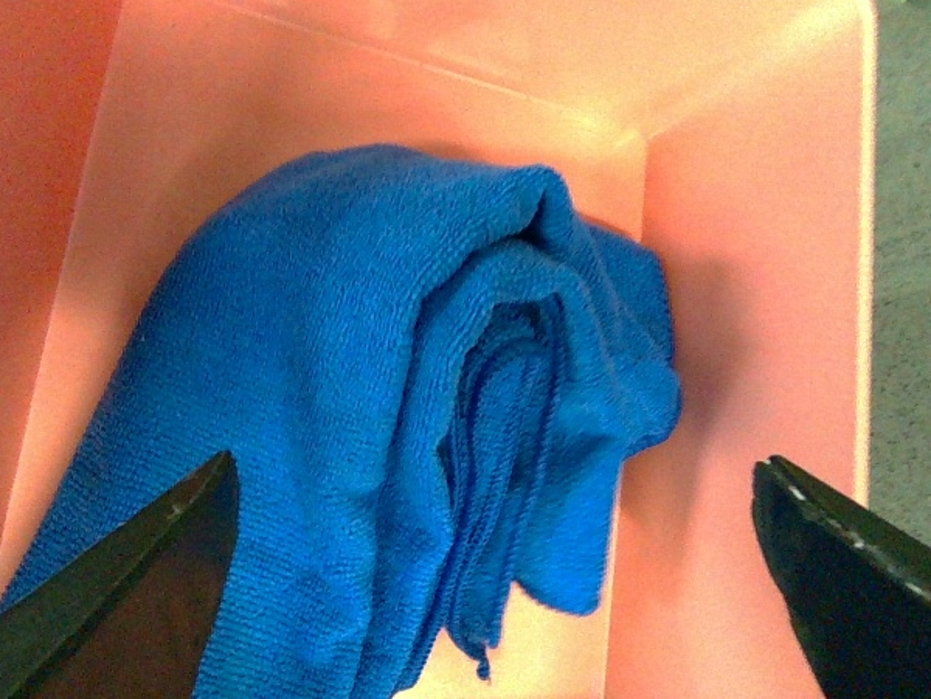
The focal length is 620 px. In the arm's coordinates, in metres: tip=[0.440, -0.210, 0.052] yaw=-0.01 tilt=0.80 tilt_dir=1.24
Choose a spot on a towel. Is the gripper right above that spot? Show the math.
Towel: at (404, 418)
Where the gripper would land: (380, 471)
Gap right in the image ≈ 0.006 m
Gap up in the image ≈ 0.015 m
Image right, in the arm's axes = (cos(yaw), sin(yaw)) = (cos(-0.01), sin(-0.01)) = (1.000, -0.010)
Image up, in the arm's axes = (-sin(yaw), cos(yaw)) = (0.010, 1.000)
Move = gap right * image right + gap up * image up = 0.006 * (1.000, -0.010) + 0.015 * (0.010, 1.000) = (0.006, 0.015) m
Goal = tip + move = (0.440, -0.210) + (0.006, 0.015) = (0.446, -0.195) m
Distance to move = sqrt(0.006^2 + 0.015^2) = 0.016 m
Lined up (within 0.02 m)? 0.016 < 0.02, so yes
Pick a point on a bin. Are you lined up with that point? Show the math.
Bin: at (745, 326)
Where the gripper would land: (380, 471)
Gap right in the image ≈ 0.121 m
Gap up in the image ≈ 0.049 m
Image right, in the arm's axes = (cos(yaw), sin(yaw)) = (cos(-0.01), sin(-0.01)) = (1.000, -0.010)
Image up, in the arm's axes = (-sin(yaw), cos(yaw)) = (0.010, 1.000)
Move = gap right * image right + gap up * image up = 0.121 * (1.000, -0.010) + 0.049 * (0.010, 1.000) = (0.121, 0.048) m
Goal = tip + move = (0.440, -0.210) + (0.121, 0.048) = (0.561, -0.162) m
Distance to move = sqrt(0.121^2 + 0.048^2) = 0.130 m
Lined up (within 0.02 m)? 0.130 >= 0.02, so no
